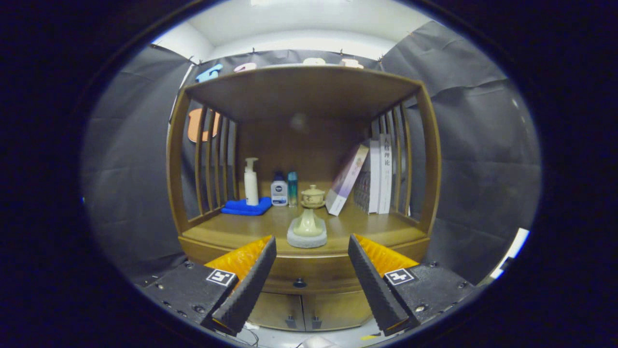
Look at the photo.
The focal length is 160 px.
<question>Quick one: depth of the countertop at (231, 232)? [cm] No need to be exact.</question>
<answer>29 centimetres</answer>
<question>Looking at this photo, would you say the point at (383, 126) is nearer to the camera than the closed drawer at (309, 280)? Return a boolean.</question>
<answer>False</answer>
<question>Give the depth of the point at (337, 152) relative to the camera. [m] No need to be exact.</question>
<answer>0.57 metres</answer>
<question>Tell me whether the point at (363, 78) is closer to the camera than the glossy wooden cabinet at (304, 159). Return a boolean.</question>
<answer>True</answer>
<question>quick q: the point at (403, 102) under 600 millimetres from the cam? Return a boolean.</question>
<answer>True</answer>
